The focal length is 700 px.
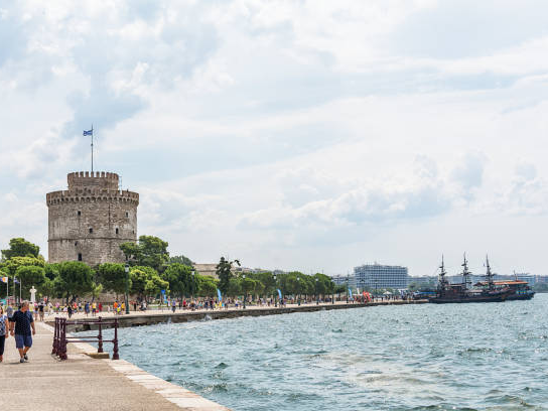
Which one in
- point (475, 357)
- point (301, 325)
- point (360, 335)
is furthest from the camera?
point (301, 325)

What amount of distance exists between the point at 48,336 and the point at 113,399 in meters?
20.8

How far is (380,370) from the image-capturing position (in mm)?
29630

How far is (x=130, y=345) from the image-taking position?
43001mm

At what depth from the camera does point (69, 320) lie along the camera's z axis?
49694mm

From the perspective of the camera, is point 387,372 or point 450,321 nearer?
point 387,372

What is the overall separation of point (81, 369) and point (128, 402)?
596 centimetres

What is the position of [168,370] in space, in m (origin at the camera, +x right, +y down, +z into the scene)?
(-4.58, 7.17, 30.61)

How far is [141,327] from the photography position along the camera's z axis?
61.1 meters

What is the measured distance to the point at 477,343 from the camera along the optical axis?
44.5 metres

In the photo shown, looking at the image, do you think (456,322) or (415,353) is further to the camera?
(456,322)

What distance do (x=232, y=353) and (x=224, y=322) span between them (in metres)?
33.0

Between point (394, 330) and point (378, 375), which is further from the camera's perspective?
point (394, 330)

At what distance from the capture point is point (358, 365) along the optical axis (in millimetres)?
31689

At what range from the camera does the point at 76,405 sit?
503 inches

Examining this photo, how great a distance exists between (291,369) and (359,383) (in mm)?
5596

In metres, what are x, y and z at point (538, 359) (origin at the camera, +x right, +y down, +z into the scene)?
(13.15, 7.64, 34.68)

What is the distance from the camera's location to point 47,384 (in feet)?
51.0

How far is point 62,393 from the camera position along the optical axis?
14240 millimetres

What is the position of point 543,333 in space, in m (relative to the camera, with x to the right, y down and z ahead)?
(20.46, 9.75, 52.94)

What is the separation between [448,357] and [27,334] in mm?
22382

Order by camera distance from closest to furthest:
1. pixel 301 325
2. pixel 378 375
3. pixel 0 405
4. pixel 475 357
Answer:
1. pixel 0 405
2. pixel 378 375
3. pixel 475 357
4. pixel 301 325

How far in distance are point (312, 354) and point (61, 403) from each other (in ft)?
83.6
